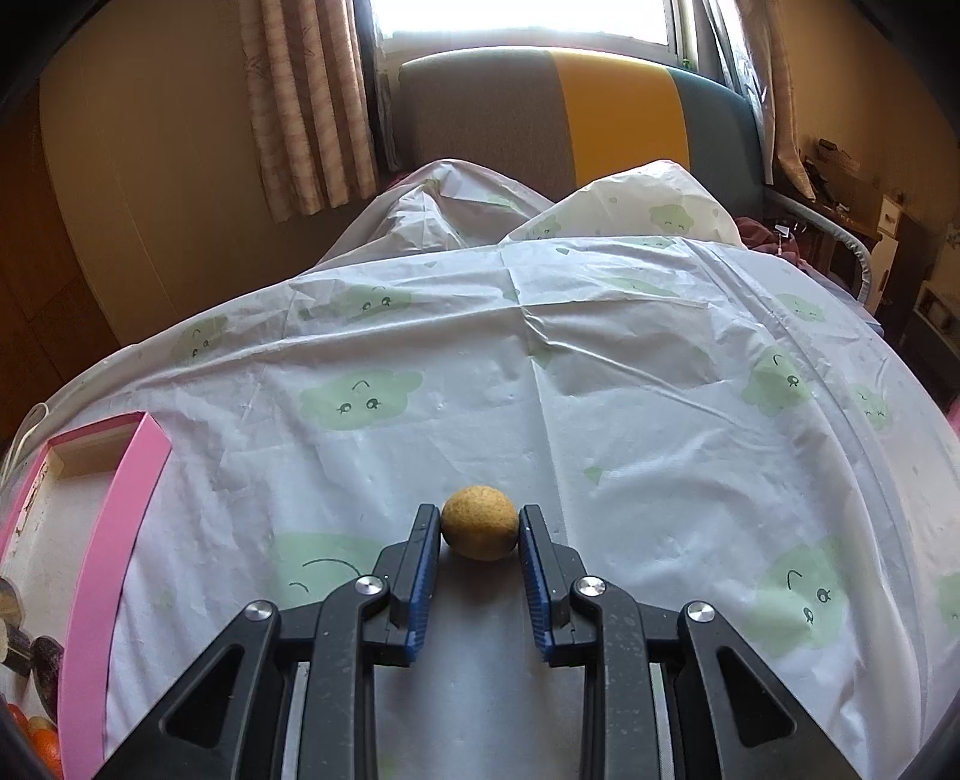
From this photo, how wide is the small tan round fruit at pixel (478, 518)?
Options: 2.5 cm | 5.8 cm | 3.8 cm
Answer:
2.5 cm
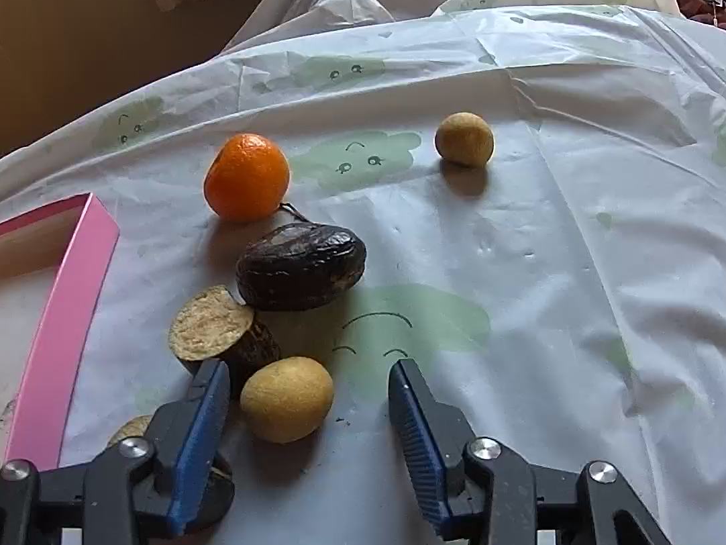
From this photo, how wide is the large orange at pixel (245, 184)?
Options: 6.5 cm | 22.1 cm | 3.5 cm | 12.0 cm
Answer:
3.5 cm
